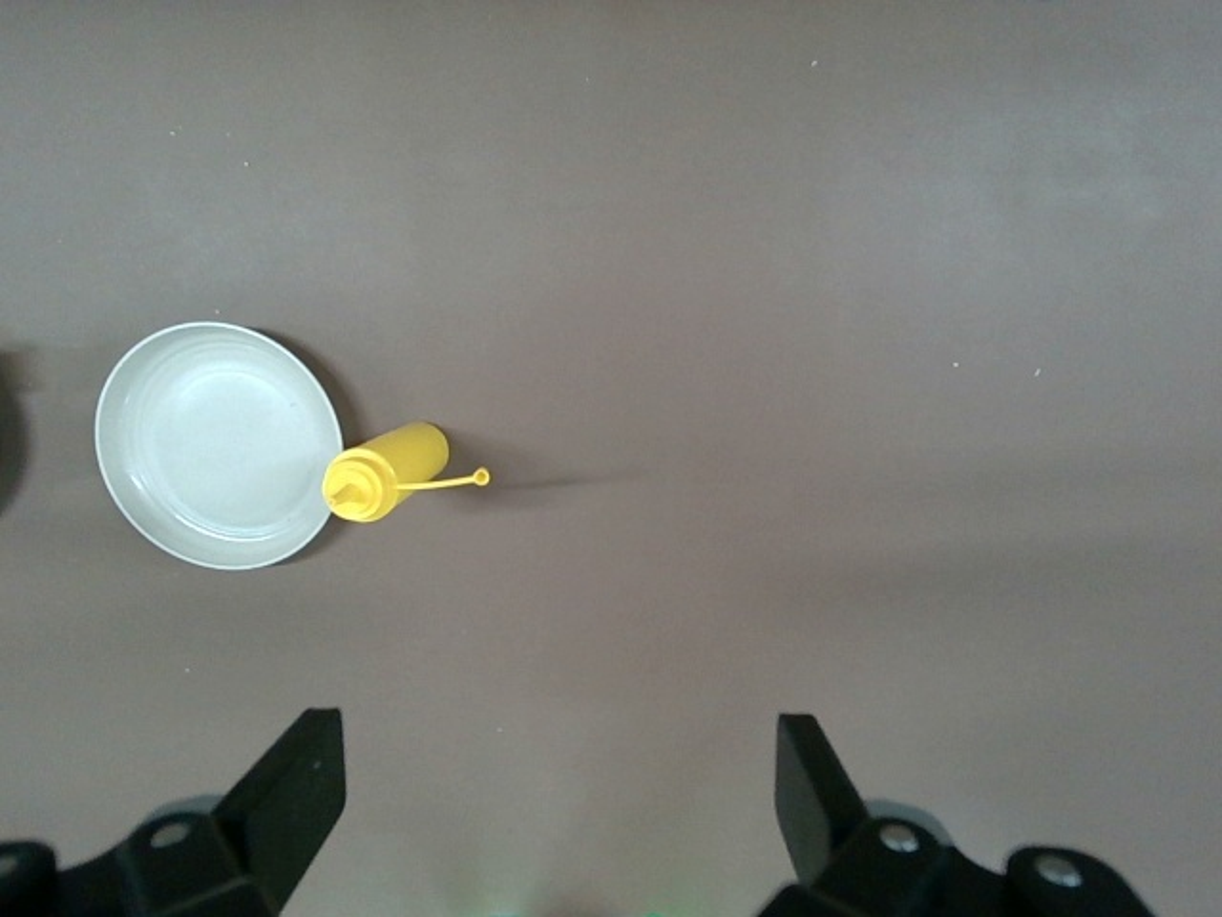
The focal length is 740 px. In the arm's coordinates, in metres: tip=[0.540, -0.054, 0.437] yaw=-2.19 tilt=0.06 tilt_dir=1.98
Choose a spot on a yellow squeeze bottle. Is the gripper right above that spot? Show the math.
Yellow squeeze bottle: pixel (375, 476)
Spot straight below the gripper: (613, 445)
Offset right in the image ≈ -0.141 m
Offset up in the image ≈ 0.004 m
Image right, in the arm's axes = (cos(yaw), sin(yaw)) = (cos(-2.19), sin(-2.19)) = (-0.580, -0.814)
Image up, in the arm's axes = (-sin(yaw), cos(yaw)) = (0.814, -0.580)
Move = offset right × image right + offset up × image up = -0.141 × (-0.580, -0.814) + 0.004 × (0.814, -0.580) = (0.085, 0.112) m
New position = tip + move = (0.540, -0.054) + (0.085, 0.112) = (0.625, 0.058) m
Distance to move = √(0.085² + 0.112²) = 0.141 m
Lined up (within 0.02 m)? 0.141 ≥ 0.02, so no
